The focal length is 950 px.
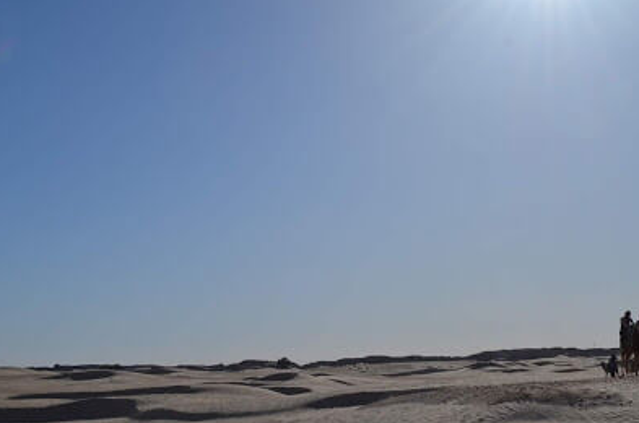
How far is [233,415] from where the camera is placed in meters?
26.6

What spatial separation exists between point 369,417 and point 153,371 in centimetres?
3870

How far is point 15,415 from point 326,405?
9.67 meters

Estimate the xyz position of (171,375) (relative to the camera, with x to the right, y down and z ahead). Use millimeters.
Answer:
(-8261, 9155, 54115)

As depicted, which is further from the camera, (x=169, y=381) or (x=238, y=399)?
(x=169, y=381)

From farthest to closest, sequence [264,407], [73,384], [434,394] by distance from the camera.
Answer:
[73,384] → [264,407] → [434,394]

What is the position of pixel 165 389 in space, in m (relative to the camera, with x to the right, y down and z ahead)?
(-5.65, 6.53, 35.48)

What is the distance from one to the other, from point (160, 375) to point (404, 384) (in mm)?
20162

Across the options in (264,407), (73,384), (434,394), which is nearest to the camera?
(434,394)

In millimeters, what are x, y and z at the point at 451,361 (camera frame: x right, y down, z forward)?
(9961, 11364, 71665)

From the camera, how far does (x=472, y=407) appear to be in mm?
19761

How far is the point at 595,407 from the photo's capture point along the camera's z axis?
18.3 meters

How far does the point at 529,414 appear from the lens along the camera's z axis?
1806cm

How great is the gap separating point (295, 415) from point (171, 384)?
1617cm

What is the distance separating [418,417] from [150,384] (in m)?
23.4

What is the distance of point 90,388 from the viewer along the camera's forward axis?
39780 millimetres

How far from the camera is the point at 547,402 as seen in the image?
1902cm

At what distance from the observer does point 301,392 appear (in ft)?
112

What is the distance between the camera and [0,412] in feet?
98.8

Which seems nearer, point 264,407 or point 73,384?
point 264,407

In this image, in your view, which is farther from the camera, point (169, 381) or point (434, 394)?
point (169, 381)

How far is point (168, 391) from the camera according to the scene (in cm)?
3494

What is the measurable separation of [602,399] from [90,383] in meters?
28.7
